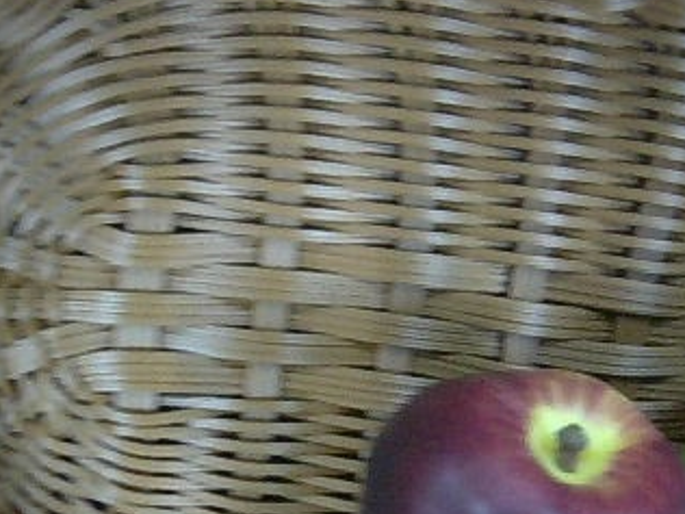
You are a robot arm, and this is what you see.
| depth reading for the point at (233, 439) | 26.1 cm. |
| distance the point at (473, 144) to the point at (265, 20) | 6.1 cm. |
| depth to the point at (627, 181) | 27.4 cm. |
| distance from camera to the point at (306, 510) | 26.8 cm. |
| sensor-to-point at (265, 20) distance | 24.7 cm. |
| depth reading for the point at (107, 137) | 24.5 cm. |
